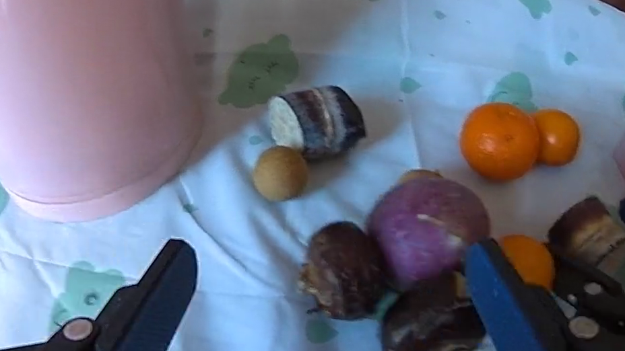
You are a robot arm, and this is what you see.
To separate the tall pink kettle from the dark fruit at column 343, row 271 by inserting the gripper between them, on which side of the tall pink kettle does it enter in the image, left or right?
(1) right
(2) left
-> 1
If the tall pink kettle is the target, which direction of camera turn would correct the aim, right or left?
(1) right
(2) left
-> 2
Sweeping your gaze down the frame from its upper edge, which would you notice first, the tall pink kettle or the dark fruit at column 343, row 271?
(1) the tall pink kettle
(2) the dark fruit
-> 1
